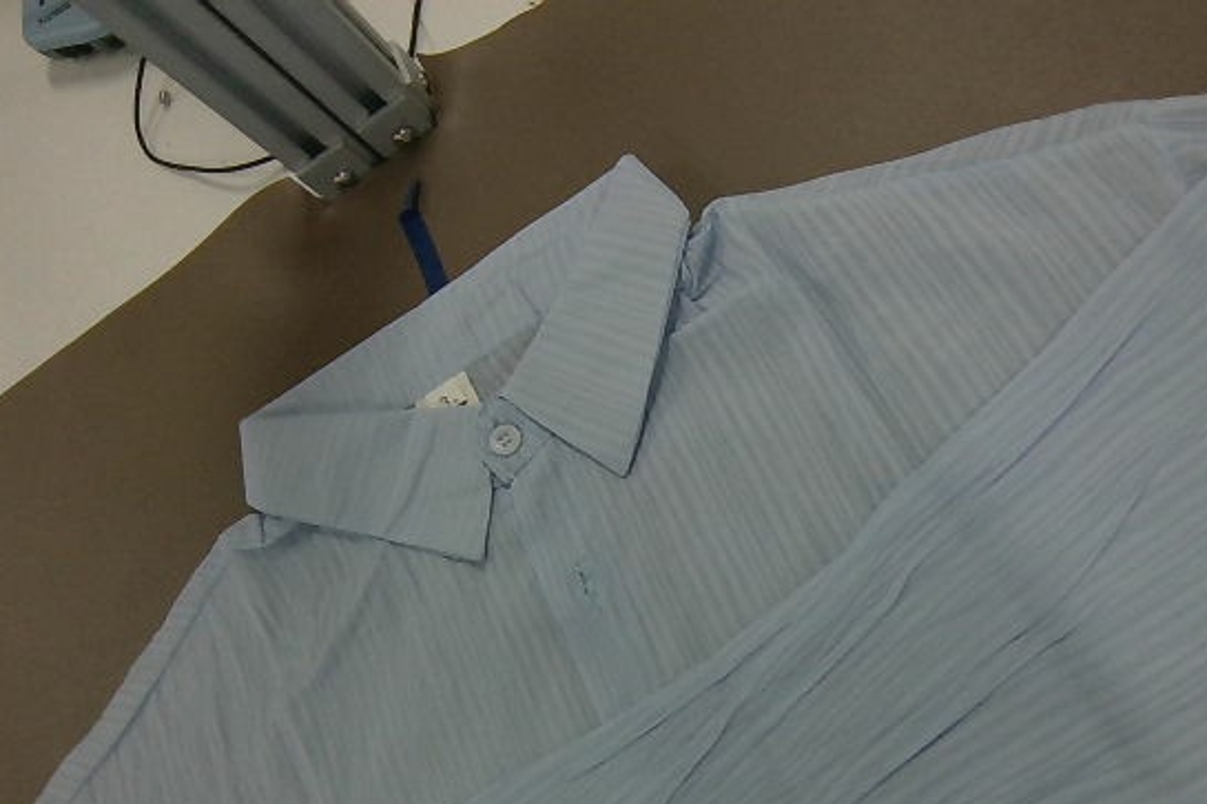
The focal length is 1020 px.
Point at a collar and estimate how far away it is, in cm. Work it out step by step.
Position in the image: (339, 452)
Endpoints: (322, 525), (677, 280)
Size in pixels = √((677 - 322)² + (525 - 280)²) = 431 px
Real size ≈ 17.4 cm
Distance from the camera = focal length · real size / size in pixels = 1020 · 17.4 / 431 = 41.2 cm
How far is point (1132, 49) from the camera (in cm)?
34.3
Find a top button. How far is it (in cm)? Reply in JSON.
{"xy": [506, 437], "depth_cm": 39.3}
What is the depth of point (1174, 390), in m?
0.31
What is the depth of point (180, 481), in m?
0.46
